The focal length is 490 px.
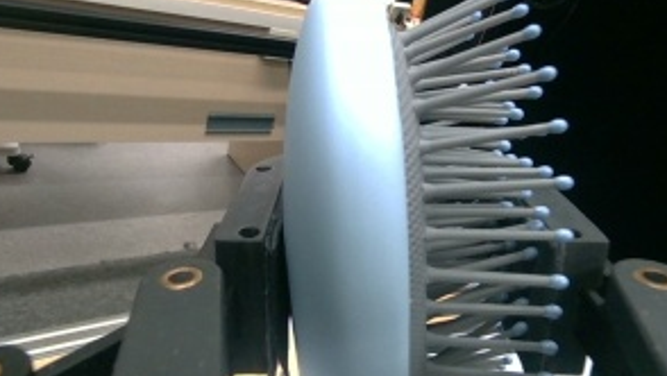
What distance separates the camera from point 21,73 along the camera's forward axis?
1080 mm

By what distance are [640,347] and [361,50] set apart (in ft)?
0.181

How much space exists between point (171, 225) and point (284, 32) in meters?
0.706

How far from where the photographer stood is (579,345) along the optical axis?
0.082m

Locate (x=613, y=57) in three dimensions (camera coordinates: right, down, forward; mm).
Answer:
(673, -314, 1154)

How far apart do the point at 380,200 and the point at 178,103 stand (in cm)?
133.3

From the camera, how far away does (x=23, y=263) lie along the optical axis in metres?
1.259

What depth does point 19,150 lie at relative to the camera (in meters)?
1.606

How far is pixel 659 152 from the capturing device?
1.080 meters

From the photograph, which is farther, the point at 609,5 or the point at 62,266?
the point at 62,266

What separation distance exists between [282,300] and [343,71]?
0.130ft

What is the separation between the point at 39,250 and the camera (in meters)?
1.318

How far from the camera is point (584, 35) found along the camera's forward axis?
3.982ft

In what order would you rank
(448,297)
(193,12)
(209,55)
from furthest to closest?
(209,55) > (193,12) > (448,297)

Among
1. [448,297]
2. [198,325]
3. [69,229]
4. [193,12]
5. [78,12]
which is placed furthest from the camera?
[69,229]

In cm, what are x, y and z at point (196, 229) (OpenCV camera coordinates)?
(-43.7, 13.3, 157.7)

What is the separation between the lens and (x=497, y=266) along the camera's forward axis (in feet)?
0.278

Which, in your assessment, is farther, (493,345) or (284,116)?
(284,116)

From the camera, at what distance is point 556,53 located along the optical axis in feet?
4.201

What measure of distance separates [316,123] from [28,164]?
1.841m

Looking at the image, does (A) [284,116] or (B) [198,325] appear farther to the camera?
(A) [284,116]

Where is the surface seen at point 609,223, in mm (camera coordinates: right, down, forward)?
(668, 85, 1183)

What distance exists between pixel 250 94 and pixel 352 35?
54.05 inches
